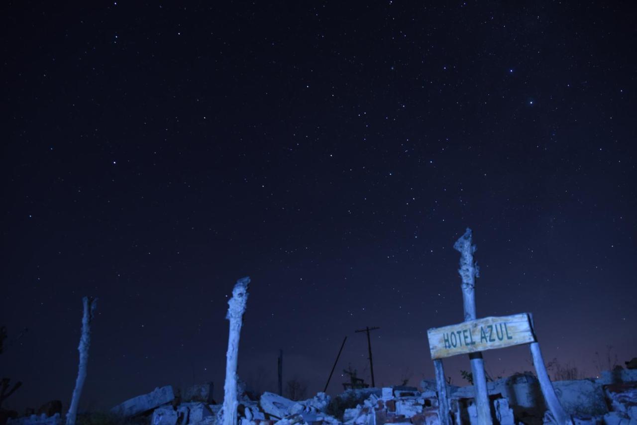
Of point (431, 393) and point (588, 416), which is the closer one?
point (588, 416)

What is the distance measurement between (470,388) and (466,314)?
833 cm

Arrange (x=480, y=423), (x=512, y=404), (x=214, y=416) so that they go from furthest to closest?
1. (x=214, y=416)
2. (x=512, y=404)
3. (x=480, y=423)

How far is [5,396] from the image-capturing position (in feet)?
73.8

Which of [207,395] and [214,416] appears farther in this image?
[207,395]

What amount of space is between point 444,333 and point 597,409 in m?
7.13

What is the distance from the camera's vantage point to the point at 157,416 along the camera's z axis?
17.0 m

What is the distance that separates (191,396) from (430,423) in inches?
527

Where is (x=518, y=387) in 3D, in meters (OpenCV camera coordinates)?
(6.56, 5.73, 13.56)

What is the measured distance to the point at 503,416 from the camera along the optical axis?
11.0m

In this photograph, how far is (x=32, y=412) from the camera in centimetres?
1983

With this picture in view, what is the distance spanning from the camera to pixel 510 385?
13.8 metres

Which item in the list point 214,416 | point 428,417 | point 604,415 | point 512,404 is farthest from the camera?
point 214,416

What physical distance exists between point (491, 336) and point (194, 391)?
1713cm

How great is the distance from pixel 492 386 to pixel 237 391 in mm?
9049

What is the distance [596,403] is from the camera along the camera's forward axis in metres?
11.9

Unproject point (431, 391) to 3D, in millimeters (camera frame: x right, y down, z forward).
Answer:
(4176, 6617, 15266)

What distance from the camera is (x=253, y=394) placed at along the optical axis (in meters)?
21.6

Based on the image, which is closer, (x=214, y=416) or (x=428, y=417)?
(x=428, y=417)

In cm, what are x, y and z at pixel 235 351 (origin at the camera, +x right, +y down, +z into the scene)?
(-302, 502, 1498)

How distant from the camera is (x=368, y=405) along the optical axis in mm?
13844

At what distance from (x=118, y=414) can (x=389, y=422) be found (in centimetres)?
1284

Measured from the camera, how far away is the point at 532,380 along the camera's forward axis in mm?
13625
